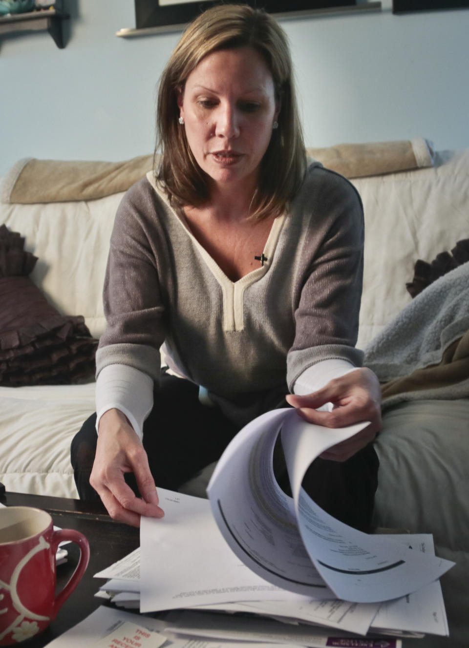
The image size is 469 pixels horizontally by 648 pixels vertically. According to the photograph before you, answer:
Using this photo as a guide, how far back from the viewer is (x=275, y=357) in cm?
119

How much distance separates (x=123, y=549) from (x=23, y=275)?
159 centimetres

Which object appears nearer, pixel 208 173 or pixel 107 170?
pixel 208 173

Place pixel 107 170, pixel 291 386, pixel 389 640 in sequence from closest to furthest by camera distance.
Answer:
pixel 389 640 → pixel 291 386 → pixel 107 170

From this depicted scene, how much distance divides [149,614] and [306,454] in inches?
7.7

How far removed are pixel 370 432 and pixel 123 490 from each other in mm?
293

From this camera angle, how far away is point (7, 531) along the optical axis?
58 centimetres

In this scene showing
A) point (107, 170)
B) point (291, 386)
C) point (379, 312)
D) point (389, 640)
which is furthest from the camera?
point (107, 170)

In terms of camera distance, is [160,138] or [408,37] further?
[408,37]

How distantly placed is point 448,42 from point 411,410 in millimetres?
1383

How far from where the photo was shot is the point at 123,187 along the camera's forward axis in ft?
7.16

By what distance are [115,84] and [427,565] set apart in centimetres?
227

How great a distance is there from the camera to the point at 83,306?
2135 millimetres

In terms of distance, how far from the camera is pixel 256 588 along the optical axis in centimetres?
58

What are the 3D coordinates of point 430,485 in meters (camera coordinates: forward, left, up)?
(1.09, -0.32, -0.26)

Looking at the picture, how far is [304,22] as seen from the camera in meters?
2.28

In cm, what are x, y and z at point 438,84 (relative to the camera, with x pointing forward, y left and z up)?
(219, -67, 78)

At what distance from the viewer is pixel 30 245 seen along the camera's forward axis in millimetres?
2211

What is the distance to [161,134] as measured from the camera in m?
1.22

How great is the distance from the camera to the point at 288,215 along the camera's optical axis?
1.16 meters

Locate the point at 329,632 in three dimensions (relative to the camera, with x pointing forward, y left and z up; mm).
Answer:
(539, -76, -248)

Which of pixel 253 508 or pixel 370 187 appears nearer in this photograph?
pixel 253 508

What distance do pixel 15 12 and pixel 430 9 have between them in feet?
4.83
